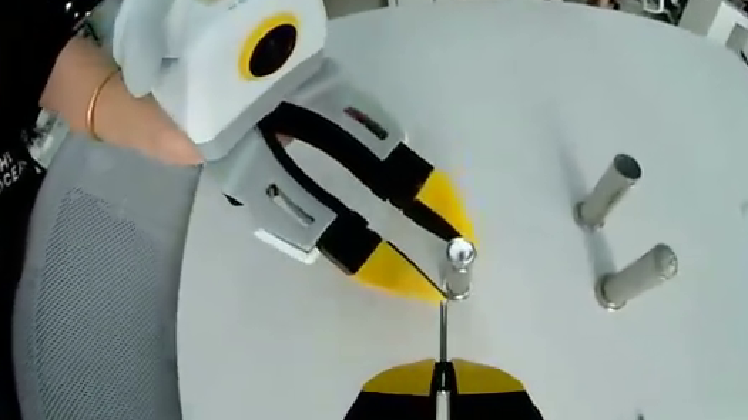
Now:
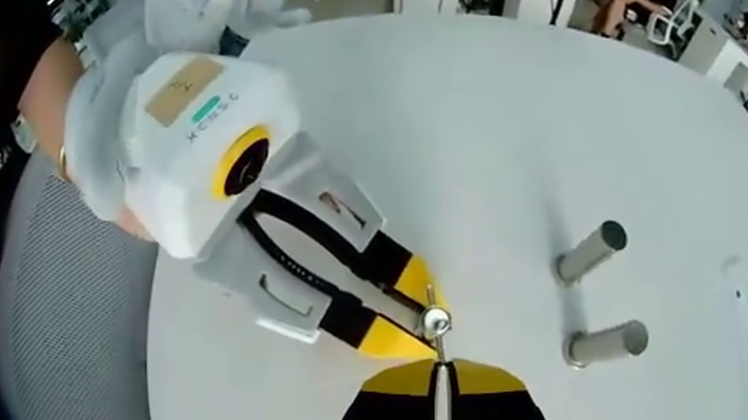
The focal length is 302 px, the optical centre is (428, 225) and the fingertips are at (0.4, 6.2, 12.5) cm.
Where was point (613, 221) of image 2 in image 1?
[625, 155]
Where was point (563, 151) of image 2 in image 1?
[570, 106]
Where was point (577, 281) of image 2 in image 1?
[600, 224]
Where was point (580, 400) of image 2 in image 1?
[616, 346]
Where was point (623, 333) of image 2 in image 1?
[652, 255]
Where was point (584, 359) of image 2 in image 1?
[617, 298]
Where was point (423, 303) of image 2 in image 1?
[449, 223]
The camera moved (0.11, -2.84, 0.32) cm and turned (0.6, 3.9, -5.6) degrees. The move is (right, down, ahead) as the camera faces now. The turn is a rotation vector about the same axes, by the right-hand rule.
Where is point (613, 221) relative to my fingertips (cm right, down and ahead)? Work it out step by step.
In image 1: (625, 155)
Lens distortion: too large to triangulate
Estimated depth: about 15.1 cm
Right of the camera: about 10.7 cm
Down from the camera: about -0.3 cm
Offset = (right, down, depth) - fingertips = (10.7, -0.3, 15.1) - (0.4, 6.2, 12.5) = (10.3, -6.5, 2.6) cm
Between the fingers? no
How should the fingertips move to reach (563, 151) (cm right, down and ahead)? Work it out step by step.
In image 1: (570, 106)
Lens distortion: too large to triangulate
Estimated depth: about 25.6 cm
Right of the camera: about 12.6 cm
Down from the camera: about -6.9 cm
Offset = (right, down, depth) - fingertips = (12.6, -6.9, 25.6) - (0.4, 6.2, 12.5) = (12.2, -13.1, 13.1) cm
Between the fingers? no
